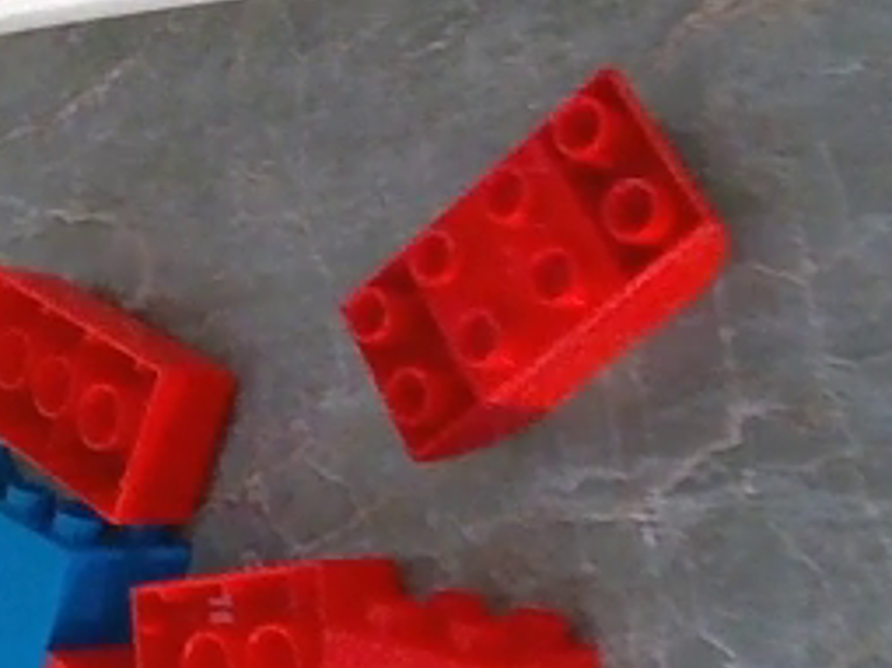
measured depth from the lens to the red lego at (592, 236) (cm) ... 21
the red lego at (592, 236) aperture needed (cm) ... 3
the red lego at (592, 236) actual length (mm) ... 60
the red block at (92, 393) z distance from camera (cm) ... 27
